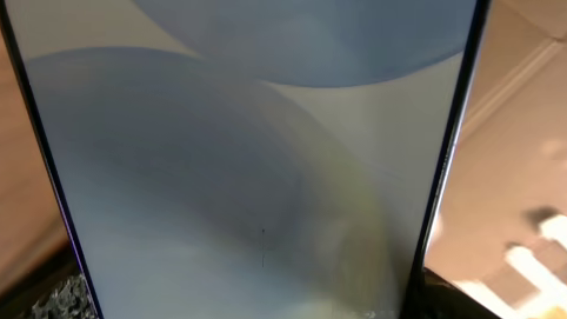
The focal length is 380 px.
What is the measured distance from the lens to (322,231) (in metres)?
0.08

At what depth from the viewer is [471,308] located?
7.2 centimetres

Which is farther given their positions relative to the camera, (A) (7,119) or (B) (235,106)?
(A) (7,119)

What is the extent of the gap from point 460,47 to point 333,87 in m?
0.02

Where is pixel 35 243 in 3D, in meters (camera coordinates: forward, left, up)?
(0.374, 0.253, -0.086)

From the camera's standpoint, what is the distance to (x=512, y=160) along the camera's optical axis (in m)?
0.86

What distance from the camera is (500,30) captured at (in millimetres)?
761

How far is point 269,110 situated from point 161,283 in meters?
0.05

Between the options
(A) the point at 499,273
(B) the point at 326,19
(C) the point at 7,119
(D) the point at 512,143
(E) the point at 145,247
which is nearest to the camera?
(B) the point at 326,19

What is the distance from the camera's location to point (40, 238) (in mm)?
377

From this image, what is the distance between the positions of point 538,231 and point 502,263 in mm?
116

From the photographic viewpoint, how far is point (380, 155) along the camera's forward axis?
7.3 cm

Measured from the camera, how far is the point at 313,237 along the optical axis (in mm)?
82

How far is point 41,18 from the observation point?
58 mm

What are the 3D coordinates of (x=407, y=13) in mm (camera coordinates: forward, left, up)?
(61, -20, 23)

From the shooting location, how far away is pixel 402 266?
3.44 inches

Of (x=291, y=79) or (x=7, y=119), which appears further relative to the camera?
(x=7, y=119)

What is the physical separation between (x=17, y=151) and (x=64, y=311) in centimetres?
22.3

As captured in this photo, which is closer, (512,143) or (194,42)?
(194,42)

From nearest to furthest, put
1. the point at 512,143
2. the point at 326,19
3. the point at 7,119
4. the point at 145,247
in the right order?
the point at 326,19 → the point at 145,247 → the point at 7,119 → the point at 512,143

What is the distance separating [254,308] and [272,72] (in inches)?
2.28

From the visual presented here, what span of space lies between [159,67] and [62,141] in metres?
0.02

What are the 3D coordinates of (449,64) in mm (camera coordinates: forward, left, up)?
(65, -28, 16)
